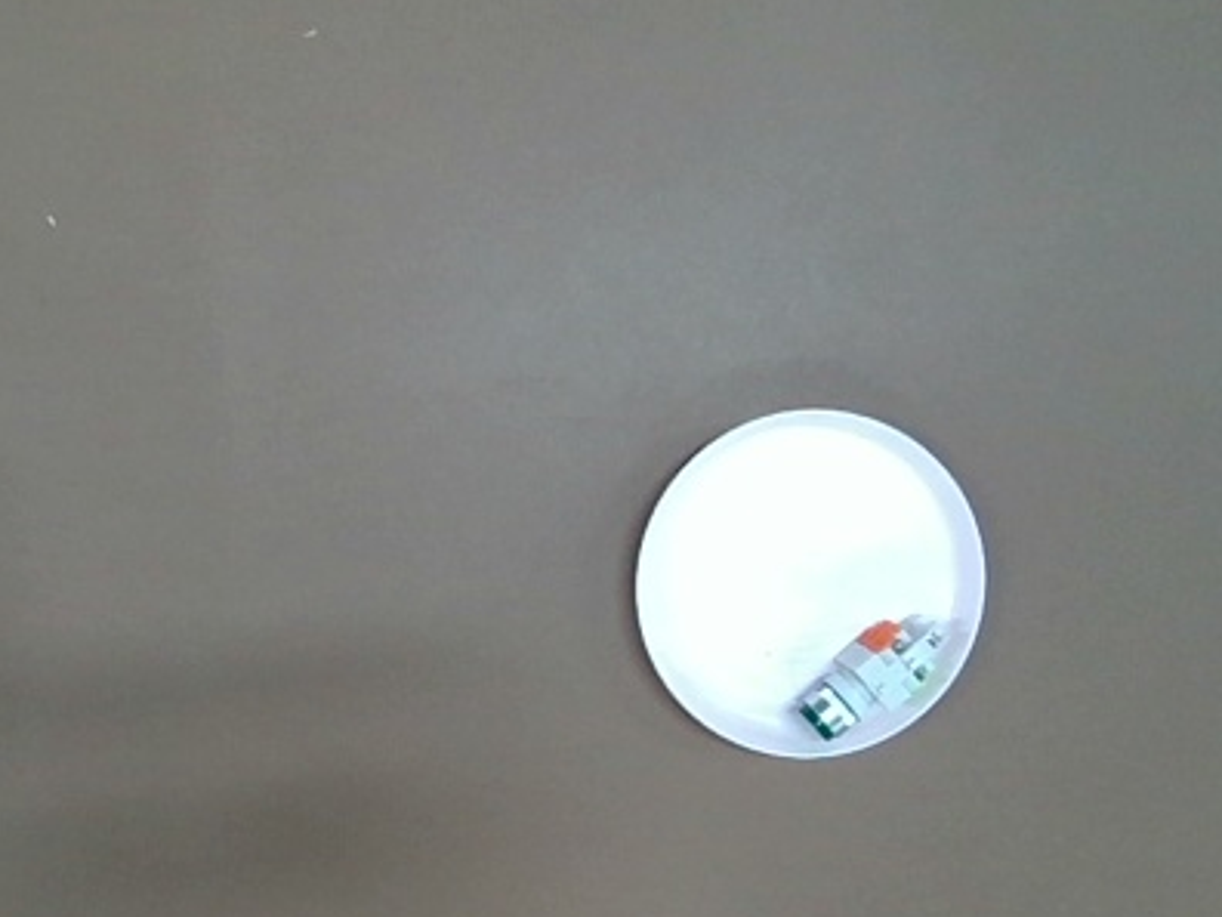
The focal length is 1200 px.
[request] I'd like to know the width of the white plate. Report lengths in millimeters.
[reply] 184
